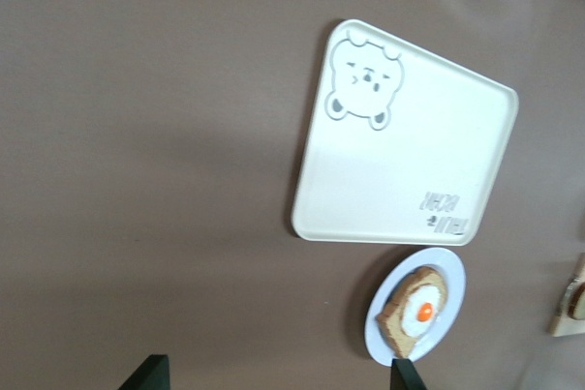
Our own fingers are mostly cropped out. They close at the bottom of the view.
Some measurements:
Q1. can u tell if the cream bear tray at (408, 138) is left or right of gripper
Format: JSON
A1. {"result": "right"}

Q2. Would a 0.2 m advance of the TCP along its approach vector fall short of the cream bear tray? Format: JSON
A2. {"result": true}

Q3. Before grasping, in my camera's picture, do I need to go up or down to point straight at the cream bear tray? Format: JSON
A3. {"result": "up"}

